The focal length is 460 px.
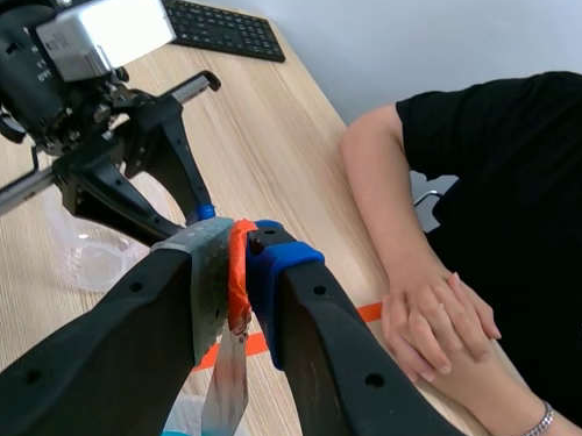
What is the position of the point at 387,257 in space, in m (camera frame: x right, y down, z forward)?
(0.120, 0.050, 0.573)

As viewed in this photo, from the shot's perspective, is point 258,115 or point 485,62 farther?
point 485,62

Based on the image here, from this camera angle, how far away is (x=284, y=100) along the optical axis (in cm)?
75.0

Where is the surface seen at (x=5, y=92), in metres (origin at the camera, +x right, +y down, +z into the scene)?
(-0.148, -0.065, 0.233)

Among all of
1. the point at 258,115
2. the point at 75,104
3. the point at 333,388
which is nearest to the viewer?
the point at 333,388

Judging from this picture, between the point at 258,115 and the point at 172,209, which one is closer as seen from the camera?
the point at 172,209

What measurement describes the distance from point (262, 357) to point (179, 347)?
346mm

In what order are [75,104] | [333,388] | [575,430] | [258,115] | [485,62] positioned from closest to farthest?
[333,388] → [75,104] → [575,430] → [258,115] → [485,62]

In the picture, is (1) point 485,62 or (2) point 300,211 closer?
(2) point 300,211

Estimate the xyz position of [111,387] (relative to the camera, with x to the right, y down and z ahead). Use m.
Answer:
(-0.030, 0.028, 0.074)

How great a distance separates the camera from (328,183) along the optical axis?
0.656 metres

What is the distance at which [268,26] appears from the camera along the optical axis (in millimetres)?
864

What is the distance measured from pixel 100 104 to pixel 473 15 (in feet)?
2.443

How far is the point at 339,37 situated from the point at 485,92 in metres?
0.368

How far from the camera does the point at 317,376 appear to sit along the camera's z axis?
7.7 cm

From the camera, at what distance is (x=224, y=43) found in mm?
765

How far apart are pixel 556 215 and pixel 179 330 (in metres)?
0.580

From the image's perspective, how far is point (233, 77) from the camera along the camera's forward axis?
2.397 feet

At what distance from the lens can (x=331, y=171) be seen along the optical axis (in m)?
0.677

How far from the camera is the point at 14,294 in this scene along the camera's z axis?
0.372 meters

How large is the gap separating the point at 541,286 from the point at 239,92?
50.8 centimetres

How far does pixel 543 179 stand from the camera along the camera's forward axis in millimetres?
569

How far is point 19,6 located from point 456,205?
602 mm
